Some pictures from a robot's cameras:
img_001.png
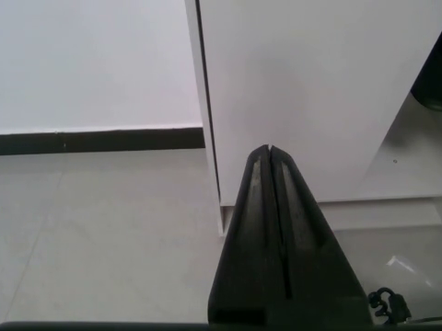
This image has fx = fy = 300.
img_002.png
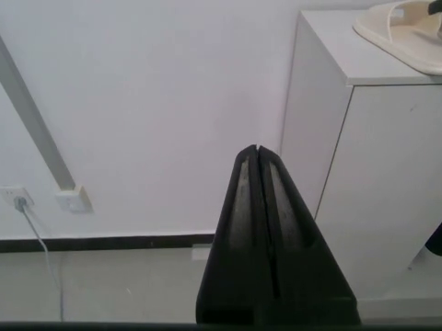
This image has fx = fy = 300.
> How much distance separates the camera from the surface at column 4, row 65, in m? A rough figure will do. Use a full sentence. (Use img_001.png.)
Looking through the camera, the surface at column 4, row 65 is about 0.51 m away.
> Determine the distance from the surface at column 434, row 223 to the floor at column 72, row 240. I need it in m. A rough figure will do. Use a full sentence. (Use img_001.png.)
Going straight from the surface at column 434, row 223 to the floor at column 72, row 240 covers 0.65 m.
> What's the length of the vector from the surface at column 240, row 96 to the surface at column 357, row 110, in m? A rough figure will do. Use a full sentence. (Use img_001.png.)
The segment joining the surface at column 240, row 96 and the surface at column 357, row 110 has a length of 0.12 m.
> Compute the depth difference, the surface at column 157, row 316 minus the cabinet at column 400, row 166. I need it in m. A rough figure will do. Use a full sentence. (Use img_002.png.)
The camera's distance to the surface at column 157, row 316 is greater than its distance to the cabinet at column 400, row 166 by 0.37 m.
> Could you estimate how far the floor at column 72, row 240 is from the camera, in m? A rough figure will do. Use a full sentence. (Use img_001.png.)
The photo places the floor at column 72, row 240 at a depth of 0.54 m.
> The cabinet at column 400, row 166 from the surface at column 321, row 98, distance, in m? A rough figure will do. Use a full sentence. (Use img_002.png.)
The cabinet at column 400, row 166 and the surface at column 321, row 98 sit about 0.12 m from each other.
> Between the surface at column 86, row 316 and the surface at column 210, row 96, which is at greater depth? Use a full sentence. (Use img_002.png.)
Checking the surface at column 86, row 316 against the surface at column 210, row 96, the farther from the camera turns out to be the surface at column 86, row 316.
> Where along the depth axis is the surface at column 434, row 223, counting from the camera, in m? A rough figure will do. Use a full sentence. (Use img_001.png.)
From the lens, the surface at column 434, row 223 is about 0.51 m away.
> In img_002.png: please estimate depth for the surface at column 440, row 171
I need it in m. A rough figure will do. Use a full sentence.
The camera sees the surface at column 440, row 171 at a depth of 0.36 m.
